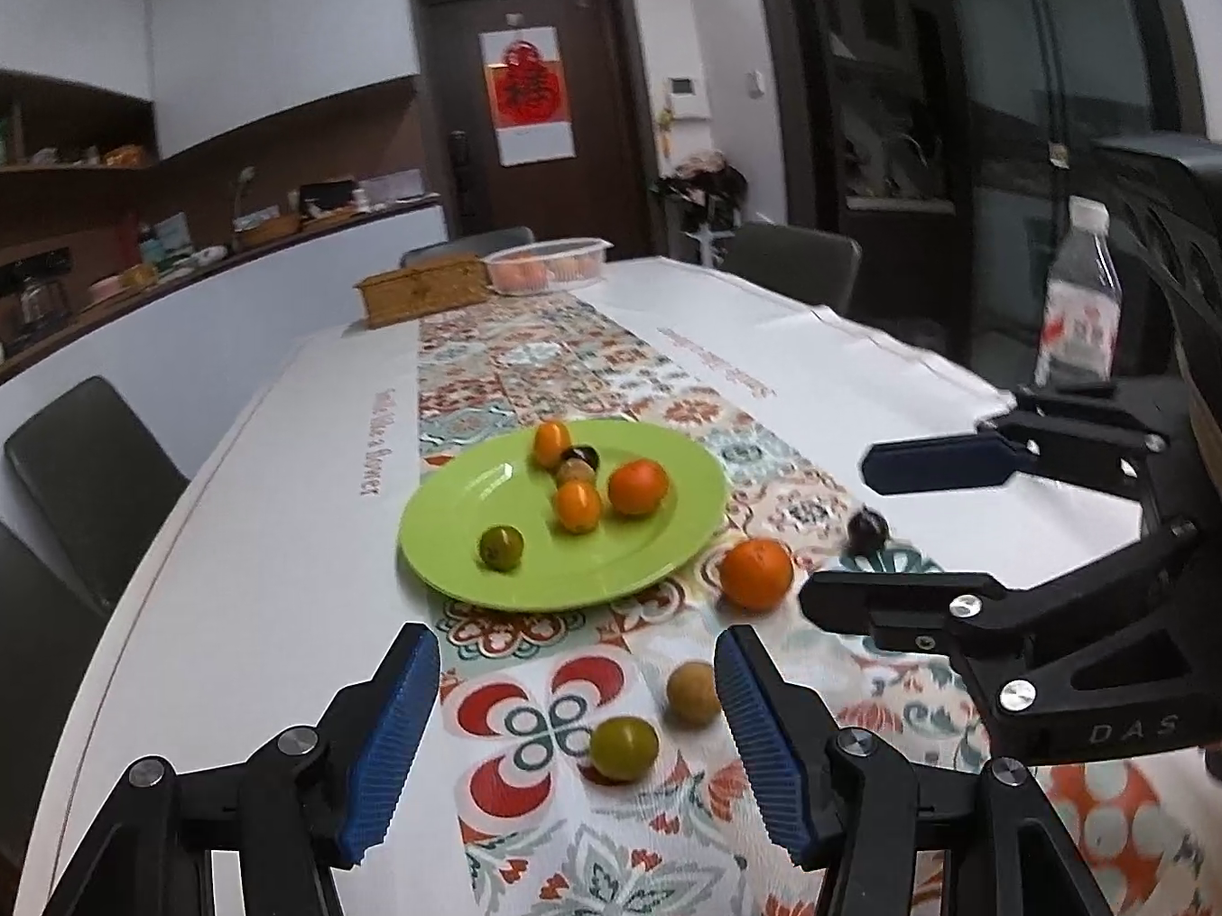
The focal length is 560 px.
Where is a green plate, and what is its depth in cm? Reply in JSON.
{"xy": [495, 484], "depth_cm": 42.2}
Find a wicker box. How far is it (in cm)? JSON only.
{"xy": [445, 284], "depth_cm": 103.5}
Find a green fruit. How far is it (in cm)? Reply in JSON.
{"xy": [625, 744], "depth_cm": 20.6}
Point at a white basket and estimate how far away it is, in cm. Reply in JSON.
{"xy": [535, 268], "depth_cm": 102.5}
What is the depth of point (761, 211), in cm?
197.5
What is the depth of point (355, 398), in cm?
68.3
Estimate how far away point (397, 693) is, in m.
0.10
